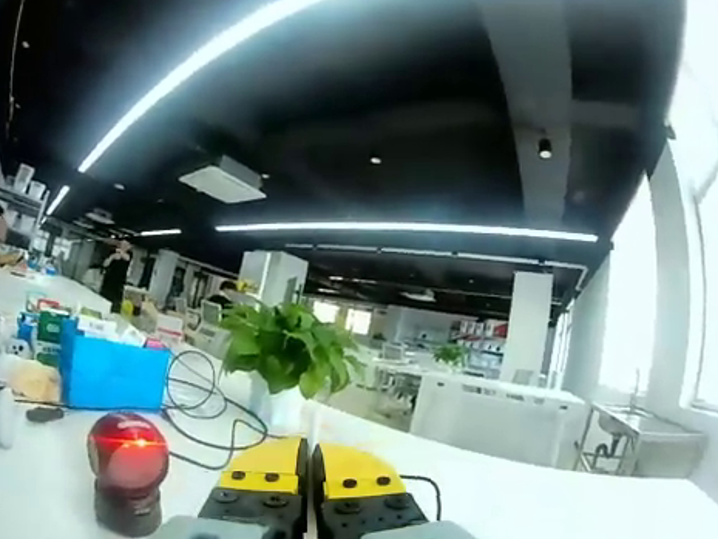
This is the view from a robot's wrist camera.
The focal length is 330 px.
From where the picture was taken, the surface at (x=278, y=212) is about 4.69 m away.
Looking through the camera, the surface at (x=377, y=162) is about 3.20 m away.
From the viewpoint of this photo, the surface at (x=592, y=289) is 4.06 m away.
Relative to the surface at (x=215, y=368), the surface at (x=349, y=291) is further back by 4.08 m.
